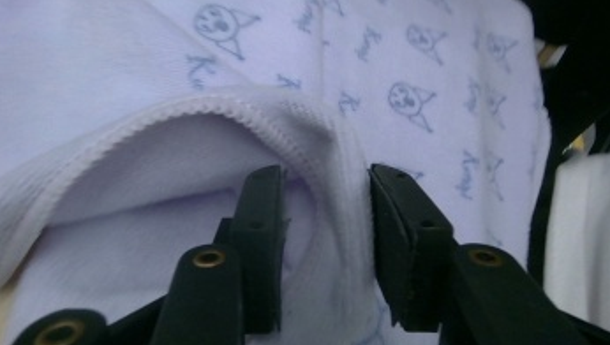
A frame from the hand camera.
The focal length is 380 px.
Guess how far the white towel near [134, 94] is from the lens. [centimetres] About 10.5 centimetres.
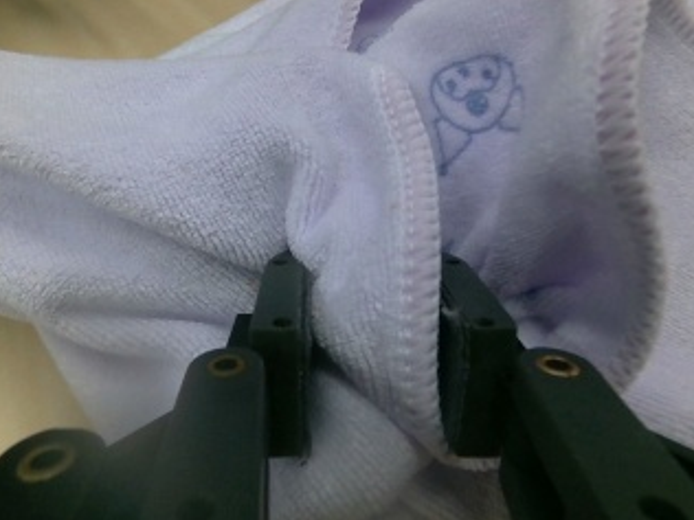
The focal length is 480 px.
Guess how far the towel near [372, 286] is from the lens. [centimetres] About 8.9 centimetres.
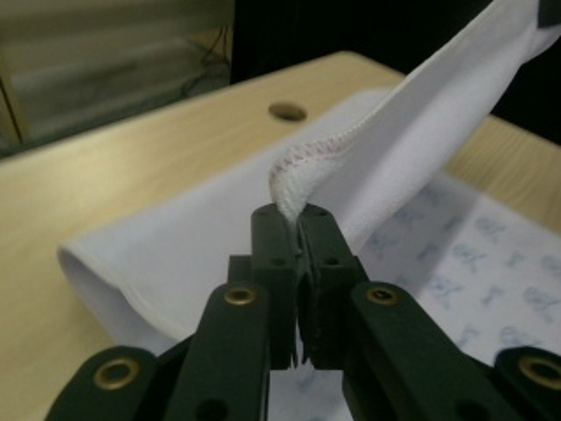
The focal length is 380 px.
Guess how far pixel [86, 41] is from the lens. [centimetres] About 133.0 centimetres.
